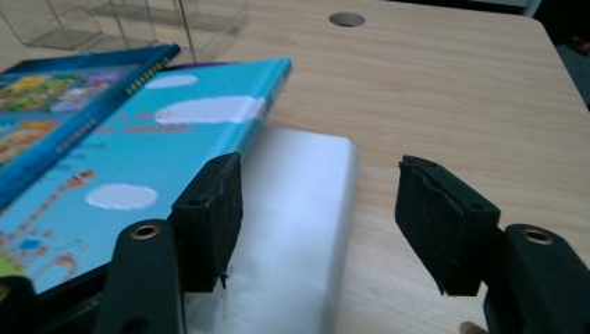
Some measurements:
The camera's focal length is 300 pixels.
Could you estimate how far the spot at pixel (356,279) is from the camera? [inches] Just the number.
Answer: 6.8
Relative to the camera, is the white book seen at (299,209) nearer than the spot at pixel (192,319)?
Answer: No
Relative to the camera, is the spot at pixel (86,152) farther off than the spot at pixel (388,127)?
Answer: No
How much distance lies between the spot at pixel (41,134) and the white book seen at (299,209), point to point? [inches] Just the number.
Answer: 6.5
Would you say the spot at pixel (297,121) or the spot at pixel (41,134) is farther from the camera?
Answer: spot at pixel (297,121)
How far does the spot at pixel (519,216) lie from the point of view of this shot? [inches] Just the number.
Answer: 7.9
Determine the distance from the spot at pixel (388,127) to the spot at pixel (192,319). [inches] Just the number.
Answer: 8.3
